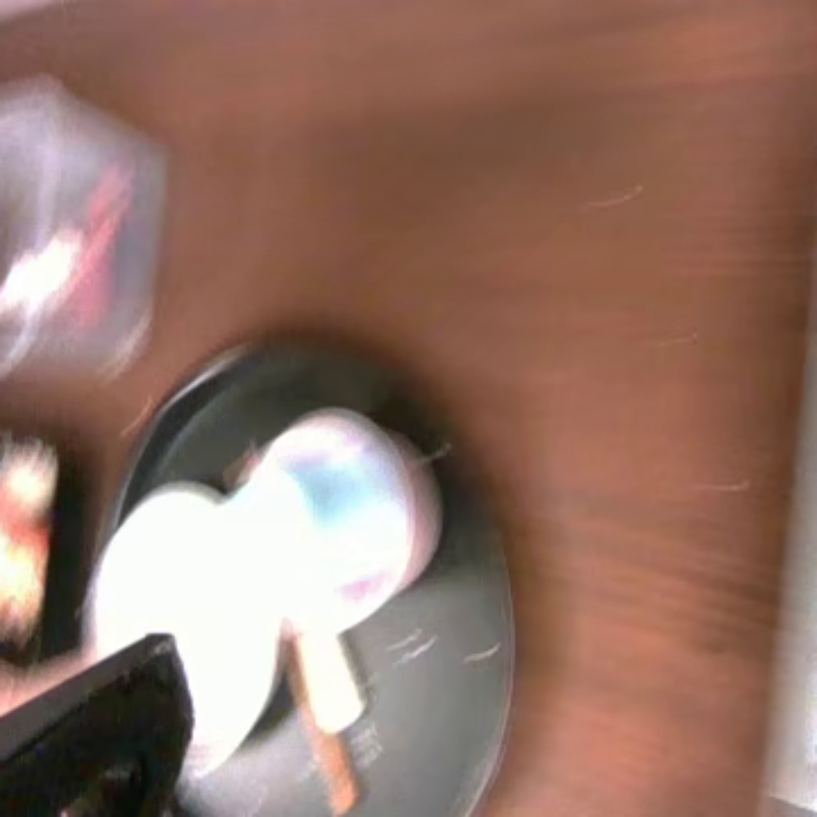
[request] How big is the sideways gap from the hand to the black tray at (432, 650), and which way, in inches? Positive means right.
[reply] -1.8
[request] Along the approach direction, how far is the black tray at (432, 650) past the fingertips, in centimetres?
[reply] 26.3
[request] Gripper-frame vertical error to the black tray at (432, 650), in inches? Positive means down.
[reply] 9.4
